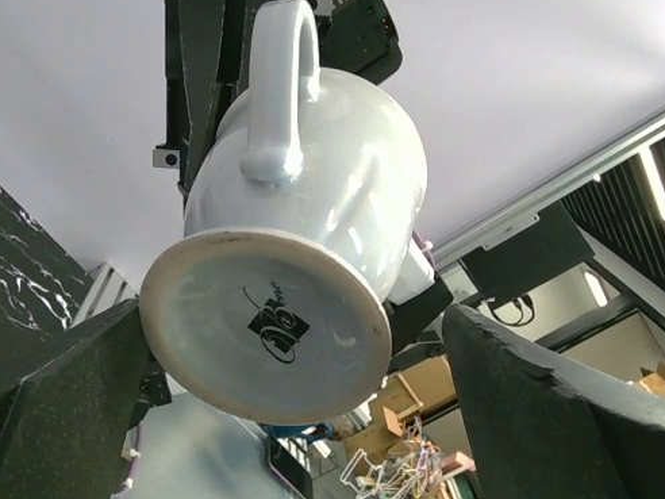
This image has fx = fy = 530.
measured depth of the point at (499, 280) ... 1016 mm
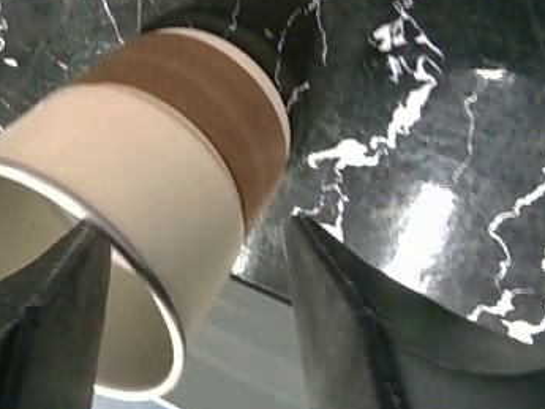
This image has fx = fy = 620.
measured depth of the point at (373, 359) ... 79 mm
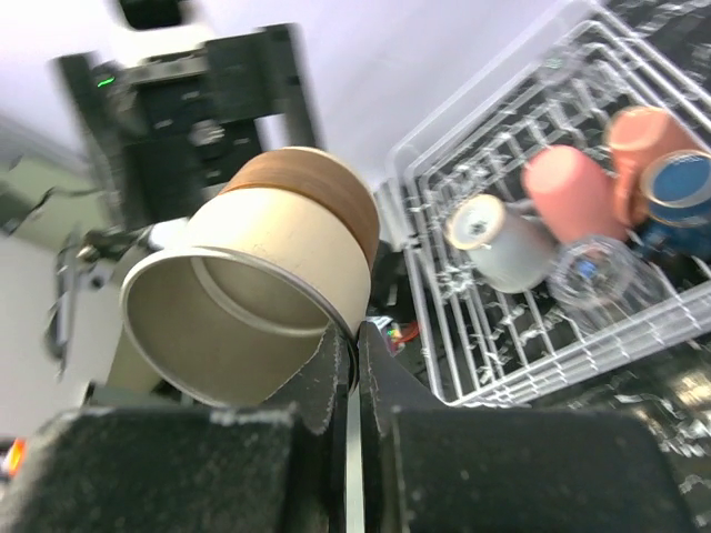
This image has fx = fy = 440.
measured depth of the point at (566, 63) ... 624 mm
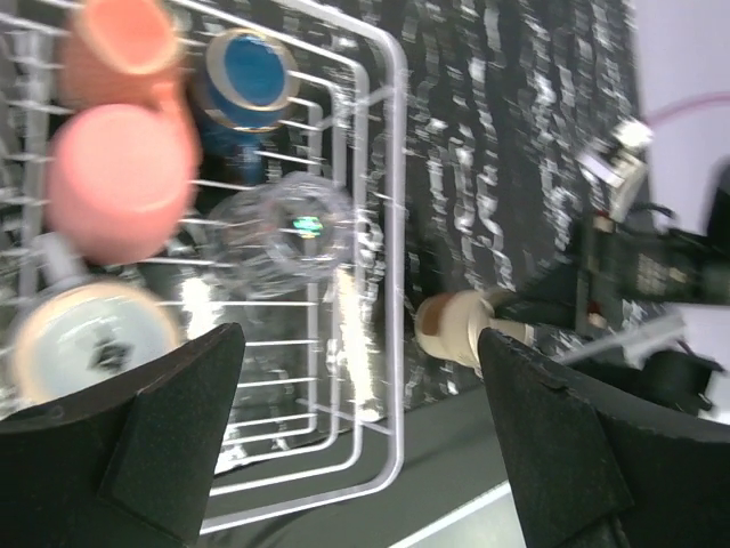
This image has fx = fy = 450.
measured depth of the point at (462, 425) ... 475 mm
